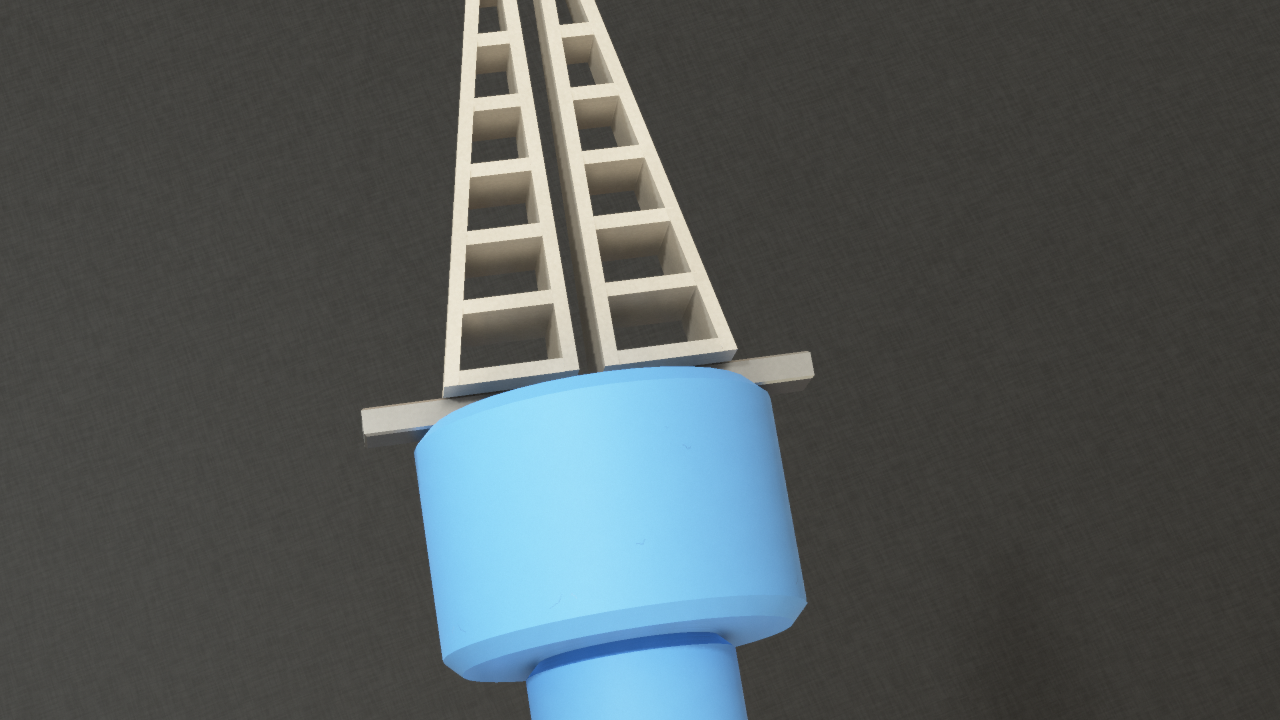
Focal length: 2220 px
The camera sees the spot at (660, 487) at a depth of 1.4 ft.
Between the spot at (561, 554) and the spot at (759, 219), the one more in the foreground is the spot at (561, 554).
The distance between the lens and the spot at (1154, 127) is 4.8 ft.
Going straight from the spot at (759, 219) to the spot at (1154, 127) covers 0.9 ft.
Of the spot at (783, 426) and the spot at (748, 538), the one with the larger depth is the spot at (783, 426).
